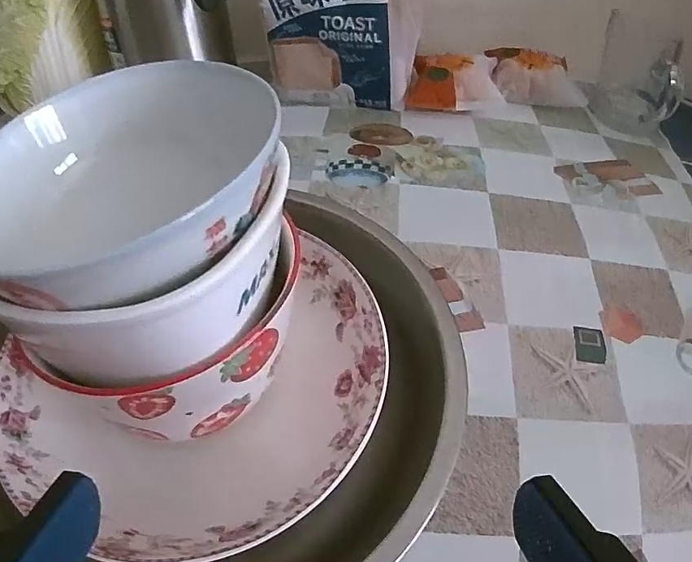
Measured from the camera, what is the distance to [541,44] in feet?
1.675

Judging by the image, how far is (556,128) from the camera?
43.5cm

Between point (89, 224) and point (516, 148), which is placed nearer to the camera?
point (89, 224)

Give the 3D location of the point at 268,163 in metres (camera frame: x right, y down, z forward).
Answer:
(-0.021, -0.033, 0.135)

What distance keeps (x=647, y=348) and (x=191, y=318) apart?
266 mm

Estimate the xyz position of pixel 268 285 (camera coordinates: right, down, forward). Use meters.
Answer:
(-0.025, 0.001, 0.158)

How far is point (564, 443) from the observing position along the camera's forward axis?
225 millimetres

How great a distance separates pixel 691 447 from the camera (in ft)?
0.708

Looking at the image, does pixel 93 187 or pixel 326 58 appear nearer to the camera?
pixel 93 187

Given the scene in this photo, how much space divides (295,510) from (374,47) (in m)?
0.375

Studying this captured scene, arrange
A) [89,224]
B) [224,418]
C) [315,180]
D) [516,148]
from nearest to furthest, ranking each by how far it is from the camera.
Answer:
[89,224] < [224,418] < [315,180] < [516,148]

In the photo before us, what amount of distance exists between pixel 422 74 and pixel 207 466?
39.0cm

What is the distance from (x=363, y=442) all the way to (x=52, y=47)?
483 millimetres

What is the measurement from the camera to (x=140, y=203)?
15.8 cm

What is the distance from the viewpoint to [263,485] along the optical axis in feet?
0.597

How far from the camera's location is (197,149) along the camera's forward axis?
168 millimetres

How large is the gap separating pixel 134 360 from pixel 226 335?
0.092ft

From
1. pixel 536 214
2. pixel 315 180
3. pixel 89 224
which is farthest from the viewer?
pixel 315 180

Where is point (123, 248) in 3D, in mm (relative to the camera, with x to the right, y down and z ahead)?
(-49, -8, 104)

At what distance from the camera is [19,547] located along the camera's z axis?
6.3 cm

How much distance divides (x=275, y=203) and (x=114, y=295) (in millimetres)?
54

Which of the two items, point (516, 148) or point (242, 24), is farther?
point (242, 24)

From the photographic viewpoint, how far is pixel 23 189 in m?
0.150
